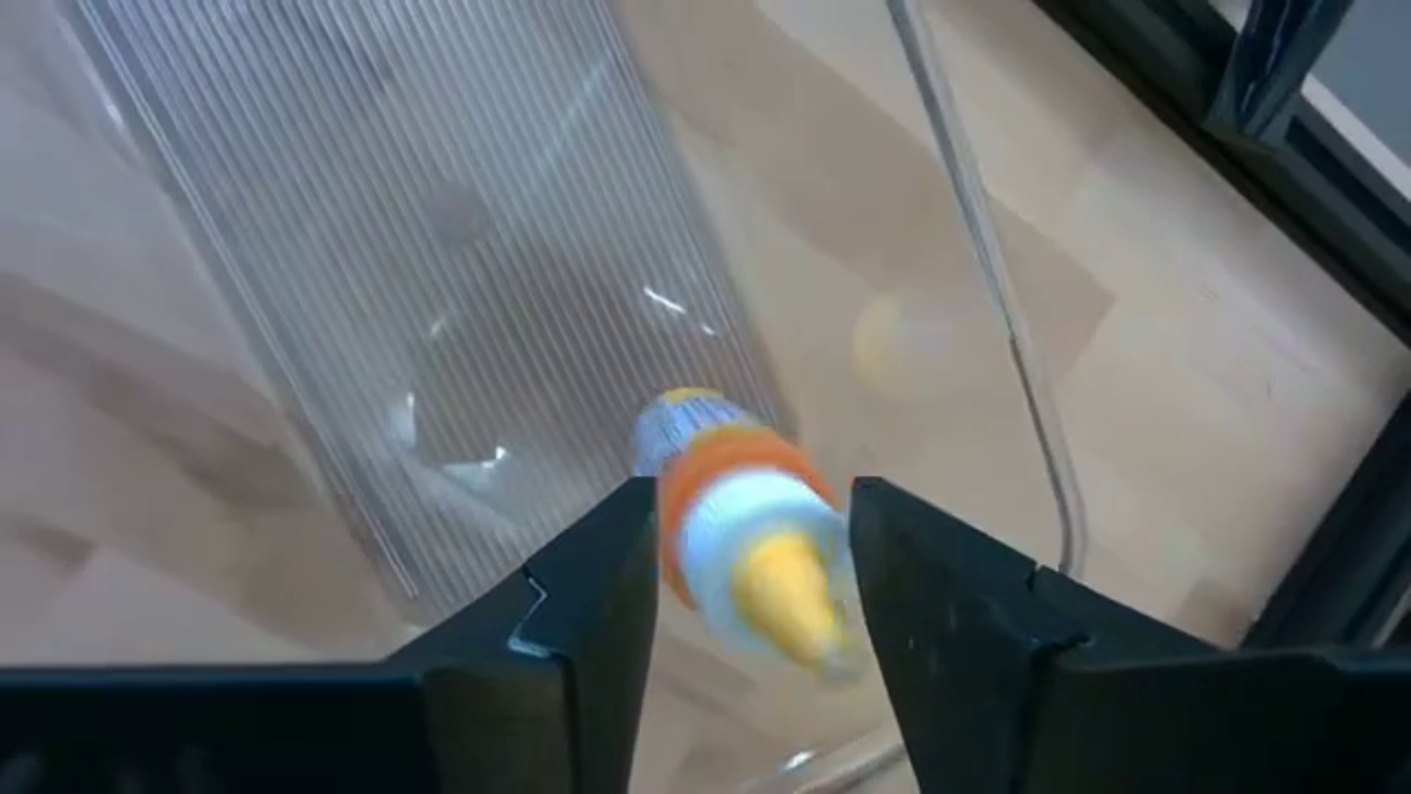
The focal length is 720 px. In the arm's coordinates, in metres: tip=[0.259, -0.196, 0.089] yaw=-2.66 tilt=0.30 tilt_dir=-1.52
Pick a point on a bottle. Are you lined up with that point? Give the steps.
Bottle: pixel (739, 519)
Where the gripper would land: (773, 516)
Error right in the image: about -0.004 m
Error up in the image: about 0.000 m
Image right, in the arm's axes = (cos(yaw), sin(yaw)) = (cos(-2.66), sin(-2.66)) = (-0.886, -0.463)
Image up, in the arm's axes = (-sin(yaw), cos(yaw)) = (0.463, -0.886)
Move = error right * image right + error up * image up = -0.004 * (-0.886, -0.463) + 0.000 * (0.463, -0.886) = (0.004, 0.002) m
Goal = tip + move = (0.259, -0.196) + (0.004, 0.002) = (0.263, -0.194) m
Distance to move = sqrt(0.004^2 + 0.002^2) = 0.004 m
Lined up (within 0.02 m)? 0.004 < 0.02, so yes
